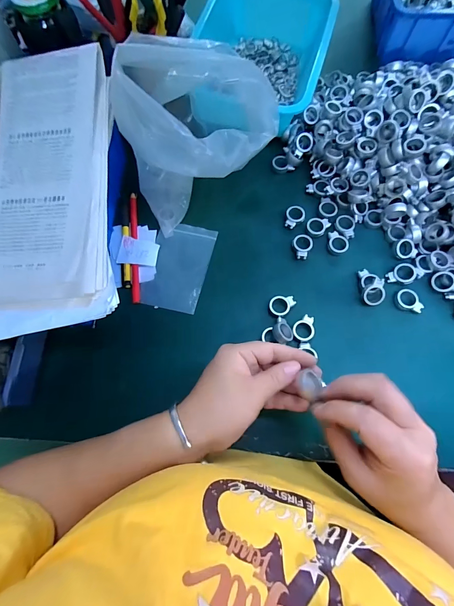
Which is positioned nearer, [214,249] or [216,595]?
[216,595]

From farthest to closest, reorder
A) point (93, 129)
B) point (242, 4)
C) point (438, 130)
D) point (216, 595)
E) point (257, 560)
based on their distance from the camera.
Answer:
point (242, 4) → point (438, 130) → point (93, 129) → point (257, 560) → point (216, 595)

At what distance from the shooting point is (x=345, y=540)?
18.9 cm

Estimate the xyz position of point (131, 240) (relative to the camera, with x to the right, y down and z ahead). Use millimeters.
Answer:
(-130, -86, 414)

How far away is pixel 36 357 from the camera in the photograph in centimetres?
35.9

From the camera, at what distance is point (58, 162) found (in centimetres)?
31.9

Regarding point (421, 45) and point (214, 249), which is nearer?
point (214, 249)

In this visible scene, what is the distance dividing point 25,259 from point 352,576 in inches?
14.11

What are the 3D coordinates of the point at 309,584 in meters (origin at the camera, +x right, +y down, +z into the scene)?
(0.045, 0.152, 0.164)

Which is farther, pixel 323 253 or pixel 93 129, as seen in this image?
pixel 323 253

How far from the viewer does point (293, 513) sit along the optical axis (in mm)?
198

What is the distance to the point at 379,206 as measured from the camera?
1.385 feet

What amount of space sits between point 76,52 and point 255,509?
0.45 m

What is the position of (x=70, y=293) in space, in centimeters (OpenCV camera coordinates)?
(-15.1, -0.9, 29.1)

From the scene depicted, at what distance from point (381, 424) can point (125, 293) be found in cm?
31.5

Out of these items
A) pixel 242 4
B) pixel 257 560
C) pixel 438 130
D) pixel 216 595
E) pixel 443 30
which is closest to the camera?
pixel 216 595

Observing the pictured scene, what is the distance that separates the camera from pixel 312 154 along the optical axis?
0.45 metres

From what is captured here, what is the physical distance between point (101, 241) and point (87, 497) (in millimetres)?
220

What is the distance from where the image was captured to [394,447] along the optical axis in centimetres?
20.3

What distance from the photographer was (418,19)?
0.45m

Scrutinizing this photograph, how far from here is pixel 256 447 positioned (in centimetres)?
33.8

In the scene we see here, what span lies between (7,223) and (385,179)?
1.508ft
